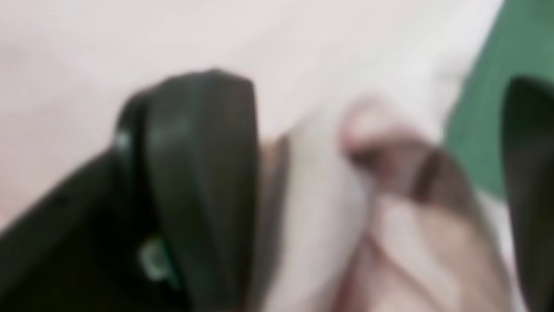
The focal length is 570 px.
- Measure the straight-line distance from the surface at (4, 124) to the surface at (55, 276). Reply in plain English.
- Looks like 95 mm.
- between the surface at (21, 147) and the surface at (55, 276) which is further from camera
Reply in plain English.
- I think the surface at (21, 147).
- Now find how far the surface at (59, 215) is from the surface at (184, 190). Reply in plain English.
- 16 mm or so.
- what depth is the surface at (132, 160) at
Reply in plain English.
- That's 87 mm.
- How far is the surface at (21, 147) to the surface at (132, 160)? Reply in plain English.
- 80 mm or so.
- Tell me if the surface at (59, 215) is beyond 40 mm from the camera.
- yep
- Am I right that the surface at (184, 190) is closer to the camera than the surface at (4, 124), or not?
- yep
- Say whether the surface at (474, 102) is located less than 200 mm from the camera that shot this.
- yep
